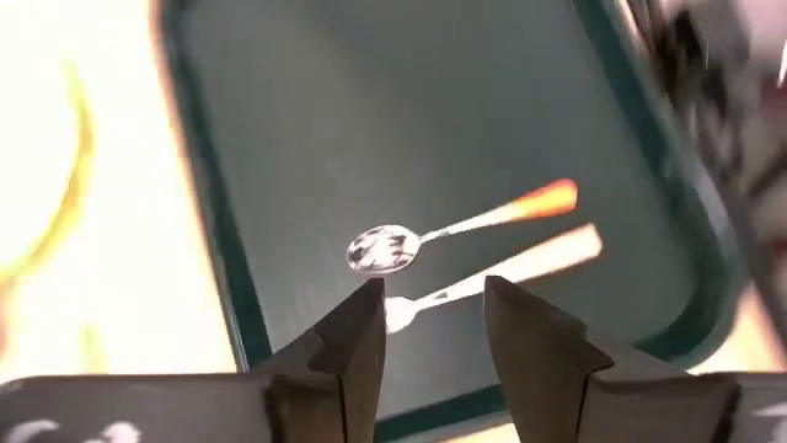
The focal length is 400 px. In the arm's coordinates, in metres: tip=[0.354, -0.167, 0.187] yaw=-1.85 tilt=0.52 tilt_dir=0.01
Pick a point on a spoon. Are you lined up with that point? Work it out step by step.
Spoon: pixel (444, 231)
Where the gripper would land: (455, 289)
Gap right in the picture ~ -0.007 m
Gap up in the picture ~ 0.044 m
Picture right, in the arm's axes = (cos(yaw), sin(yaw)) = (cos(-1.85), sin(-1.85)) = (-0.276, -0.961)
Picture up, in the arm's axes = (-sin(yaw), cos(yaw)) = (0.961, -0.276)
Move = gap right * picture right + gap up * picture up = -0.007 * (-0.276, -0.961) + 0.044 * (0.961, -0.276) = (0.044, -0.005) m
New position = tip + move = (0.354, -0.167) + (0.044, -0.005) = (0.398, -0.172) m
Length of the move = sqrt(0.044**2 + (-0.005)**2) = 0.044 m
Lined up (within 0.02 m)? 0.044 >= 0.02, so no
